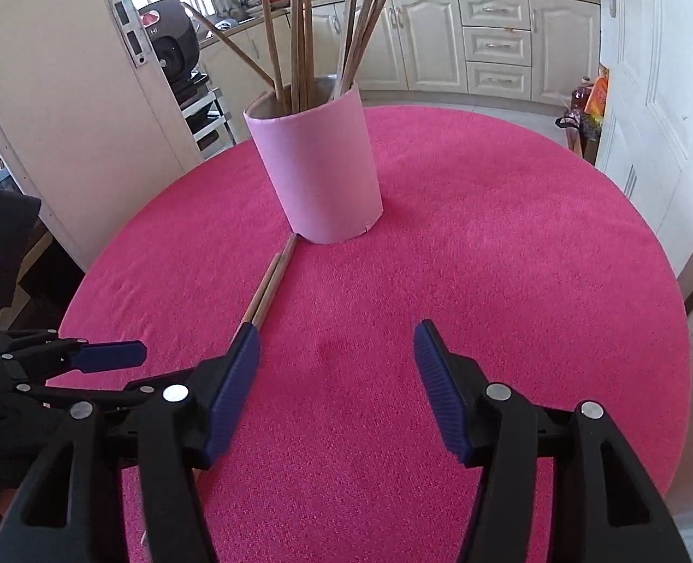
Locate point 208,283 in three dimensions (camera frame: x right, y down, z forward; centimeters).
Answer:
(-11.2, 0.3, 25.9)

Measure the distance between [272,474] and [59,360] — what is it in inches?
5.37

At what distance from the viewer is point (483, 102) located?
172.8 cm

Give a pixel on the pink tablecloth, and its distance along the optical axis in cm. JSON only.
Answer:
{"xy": [499, 261], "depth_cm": 21.2}

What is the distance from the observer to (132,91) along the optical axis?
14.67 inches

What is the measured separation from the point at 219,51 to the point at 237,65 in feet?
0.54

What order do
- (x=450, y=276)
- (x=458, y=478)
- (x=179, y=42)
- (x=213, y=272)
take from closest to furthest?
(x=458, y=478), (x=450, y=276), (x=213, y=272), (x=179, y=42)

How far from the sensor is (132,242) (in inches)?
12.88

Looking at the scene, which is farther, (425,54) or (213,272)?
(425,54)

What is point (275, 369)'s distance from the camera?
0.650 ft

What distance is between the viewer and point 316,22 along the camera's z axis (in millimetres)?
1756

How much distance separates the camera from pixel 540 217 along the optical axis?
0.23m

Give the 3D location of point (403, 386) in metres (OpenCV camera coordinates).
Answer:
(0.031, 0.058, 0.176)

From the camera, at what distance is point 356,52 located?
17.5cm

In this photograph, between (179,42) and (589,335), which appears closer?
(589,335)

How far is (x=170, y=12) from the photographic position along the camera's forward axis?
601 millimetres

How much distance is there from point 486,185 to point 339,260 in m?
0.14

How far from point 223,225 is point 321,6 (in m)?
2.17

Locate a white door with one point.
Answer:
(663, 70)
